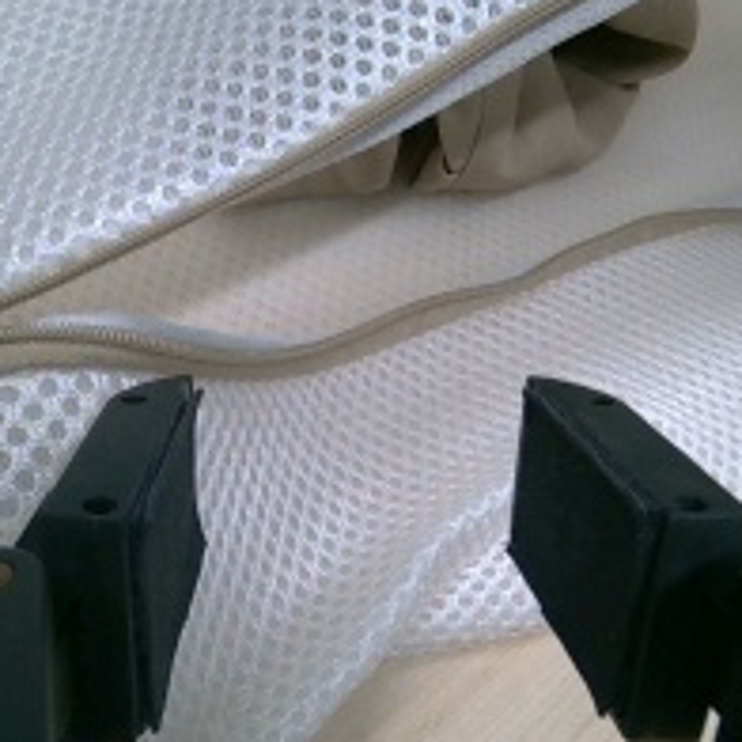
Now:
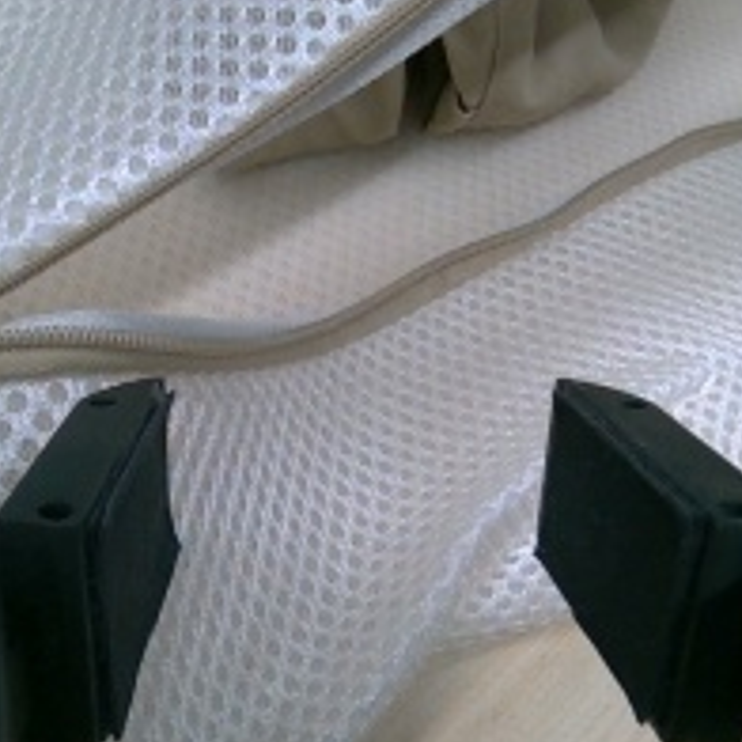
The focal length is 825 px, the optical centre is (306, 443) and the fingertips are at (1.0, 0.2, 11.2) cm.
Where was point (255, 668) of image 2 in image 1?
[233, 648]
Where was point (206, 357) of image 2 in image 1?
[213, 365]
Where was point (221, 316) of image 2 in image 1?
[228, 330]
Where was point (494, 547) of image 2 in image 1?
[448, 564]
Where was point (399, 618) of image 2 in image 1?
[364, 615]
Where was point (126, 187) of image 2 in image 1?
[160, 211]
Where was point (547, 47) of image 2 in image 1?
[525, 125]
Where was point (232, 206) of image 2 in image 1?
[233, 238]
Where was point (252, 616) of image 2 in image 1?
[234, 602]
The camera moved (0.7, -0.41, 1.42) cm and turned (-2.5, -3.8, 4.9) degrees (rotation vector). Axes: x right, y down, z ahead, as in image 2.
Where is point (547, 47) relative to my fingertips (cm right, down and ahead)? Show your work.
Same point in image 1: (525, 125)
Lens distortion: small, but there's too little parallax to triangulate reliably
Depth by eye ≈ 18.6 cm
Right of the camera = (x − centre x) × depth ÷ focal length = (547 − 306) × 18.6 ÷ 825 = 5.4 cm
Down from the camera = (y − centre y) × depth ÷ focal length = (47 − 443) × 18.6 ÷ 825 = -8.9 cm
Offset = (right, down, depth) − fingertips = (5.4, -8.9, 18.6) − (1.0, 0.2, 11.2) = (4.4, -9.1, 7.4) cm
Between the fingers? no
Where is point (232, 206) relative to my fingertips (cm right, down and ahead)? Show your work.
Same point in image 1: (233, 238)
Lens distortion: small
Corrected for the turn = (233, 238) rotated by (2.5, 3.8, -4.9) degrees = (268, 205)
Shift in x = 268 − 232 = 36 px
Pixels from centre = 268 − 306 = -38 px
Depth = (focal length × move right − pixels from centre × move ahead) ÷ shift = (825 × 0.7 − (-38) × 1.42) ÷ 36 = (577.5 − (-53.96)) ÷ 36 = 631.46 ÷ 36 = 17.5 cm
Right of the camera = (x − centre x) × depth ÷ focal length = (232 − 306) × 17.5 ÷ 825 = -1.6 cm
Down from the camera = (y − centre y) × depth ÷ focal length = (206 − 443) × 17.5 ÷ 825 = -5.0 cm
Offset = (right, down, depth) − fingertips = (-1.6, -5.0, 17.5) − (1.0, 0.2, 11.2) = (-2.6, -5.2, 6.3) cm
Between the fingers? no
